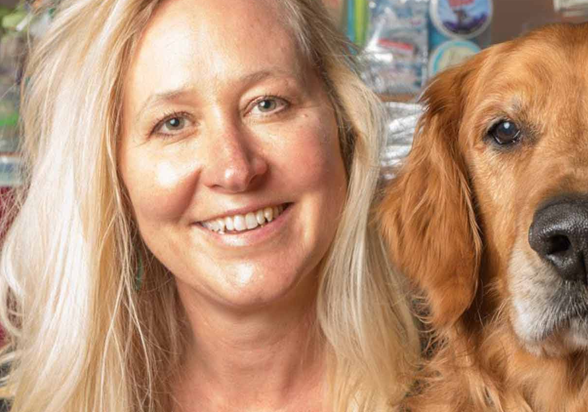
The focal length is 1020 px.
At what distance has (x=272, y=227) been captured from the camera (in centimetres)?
152

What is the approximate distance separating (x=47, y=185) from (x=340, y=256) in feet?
1.63

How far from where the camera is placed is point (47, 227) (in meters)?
1.71

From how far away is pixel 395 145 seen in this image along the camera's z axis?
2123 millimetres

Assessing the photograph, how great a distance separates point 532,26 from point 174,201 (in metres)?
1.51

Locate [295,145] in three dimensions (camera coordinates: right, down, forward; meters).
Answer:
(0.00, -0.09, 1.51)

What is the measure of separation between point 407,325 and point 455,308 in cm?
35

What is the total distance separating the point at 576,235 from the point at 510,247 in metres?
0.19

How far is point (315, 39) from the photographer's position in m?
1.64

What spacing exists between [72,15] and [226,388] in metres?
0.66

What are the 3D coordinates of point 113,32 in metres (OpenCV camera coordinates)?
(-0.27, -0.26, 1.57)

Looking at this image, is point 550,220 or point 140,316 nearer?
point 550,220

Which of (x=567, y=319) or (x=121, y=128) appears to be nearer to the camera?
(x=567, y=319)

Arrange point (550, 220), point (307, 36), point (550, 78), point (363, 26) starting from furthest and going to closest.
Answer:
point (363, 26)
point (307, 36)
point (550, 78)
point (550, 220)

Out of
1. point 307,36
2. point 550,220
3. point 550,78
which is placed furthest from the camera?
point 307,36

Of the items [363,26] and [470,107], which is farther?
[363,26]

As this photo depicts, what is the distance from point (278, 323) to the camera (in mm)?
1635

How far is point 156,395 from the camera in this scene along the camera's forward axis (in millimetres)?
1703

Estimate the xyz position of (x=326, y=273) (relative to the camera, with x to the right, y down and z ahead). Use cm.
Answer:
(5, 11, 165)

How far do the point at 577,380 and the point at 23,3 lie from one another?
1.62m

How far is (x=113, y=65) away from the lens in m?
1.57

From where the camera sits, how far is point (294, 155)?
4.96ft

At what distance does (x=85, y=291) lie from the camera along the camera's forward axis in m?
1.65
